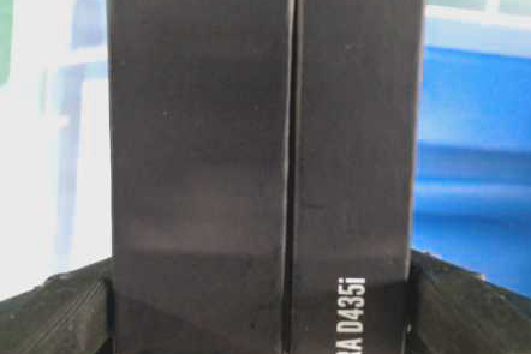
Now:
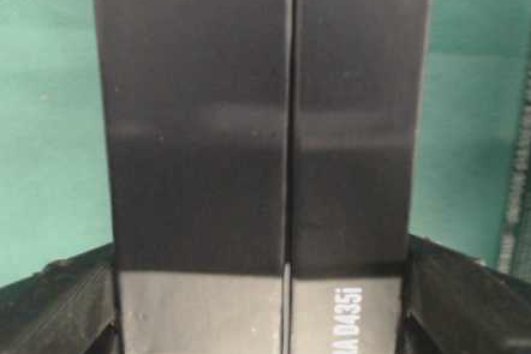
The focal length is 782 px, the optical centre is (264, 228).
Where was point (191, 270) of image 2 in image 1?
out of view
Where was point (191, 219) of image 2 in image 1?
out of view
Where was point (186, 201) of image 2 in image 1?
out of view
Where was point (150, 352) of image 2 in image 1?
out of view
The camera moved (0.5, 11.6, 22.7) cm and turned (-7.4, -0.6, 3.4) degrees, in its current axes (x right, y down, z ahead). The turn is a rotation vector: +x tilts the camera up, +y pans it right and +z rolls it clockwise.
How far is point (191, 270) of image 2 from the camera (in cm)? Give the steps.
Match in image 1: out of view, so can't triangulate
Depth ≈ 13.2 cm
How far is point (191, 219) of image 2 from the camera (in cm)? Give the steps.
Match in image 1: out of view, so can't triangulate
Depth ≈ 12.9 cm
